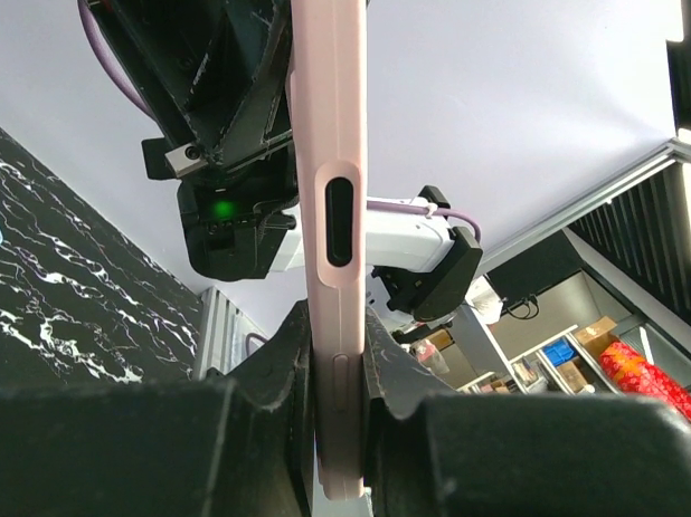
Input: i need the depth for the surface at column 622, row 389
(in cm) Round it.
Output: 350 cm
Input: What is the true 3D distance from the surface at column 622, row 389 to the surface at column 684, row 6, in cm? Round it.
Output: 275 cm
Input: So how far away from us is the surface at column 190, row 335 in this picture, in cm? Round it.
Output: 70 cm
